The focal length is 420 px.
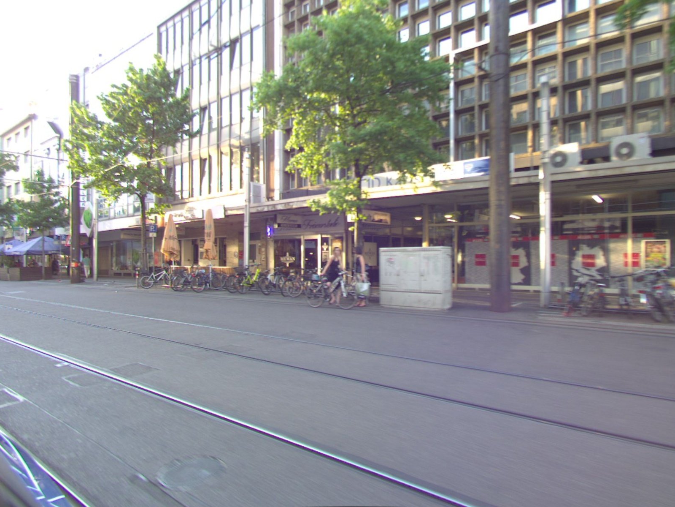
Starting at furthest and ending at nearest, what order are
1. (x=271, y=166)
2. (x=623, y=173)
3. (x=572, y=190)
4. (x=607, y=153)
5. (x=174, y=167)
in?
(x=174, y=167) > (x=271, y=166) > (x=572, y=190) > (x=607, y=153) > (x=623, y=173)

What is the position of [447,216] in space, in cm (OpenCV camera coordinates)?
(546, -176, 2057)

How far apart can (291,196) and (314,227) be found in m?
1.93

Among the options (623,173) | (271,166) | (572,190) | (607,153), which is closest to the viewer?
(623,173)

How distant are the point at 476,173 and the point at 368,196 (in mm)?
3651

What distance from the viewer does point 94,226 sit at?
29912 millimetres

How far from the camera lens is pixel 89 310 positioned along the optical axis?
13902 mm

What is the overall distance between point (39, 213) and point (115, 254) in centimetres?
583

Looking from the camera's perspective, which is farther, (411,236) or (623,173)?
(411,236)

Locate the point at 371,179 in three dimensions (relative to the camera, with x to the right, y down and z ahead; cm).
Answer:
(134, -279, 1635)

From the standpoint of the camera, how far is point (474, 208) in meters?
17.8

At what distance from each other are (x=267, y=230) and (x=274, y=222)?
3119 mm

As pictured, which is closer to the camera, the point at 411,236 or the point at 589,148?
the point at 589,148

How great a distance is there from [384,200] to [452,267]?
507 cm

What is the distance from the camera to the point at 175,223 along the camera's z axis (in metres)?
23.1

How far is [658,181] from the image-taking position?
1184 cm

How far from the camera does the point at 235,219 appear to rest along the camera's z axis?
21.8 m

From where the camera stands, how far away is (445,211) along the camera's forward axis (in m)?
18.8

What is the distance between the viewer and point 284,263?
21627 mm

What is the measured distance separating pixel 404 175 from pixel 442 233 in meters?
14.2

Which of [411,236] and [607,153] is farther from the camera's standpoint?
[411,236]

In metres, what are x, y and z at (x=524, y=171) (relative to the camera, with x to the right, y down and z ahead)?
(5.41, -2.30, 11.93)

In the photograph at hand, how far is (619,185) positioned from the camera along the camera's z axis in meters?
12.3
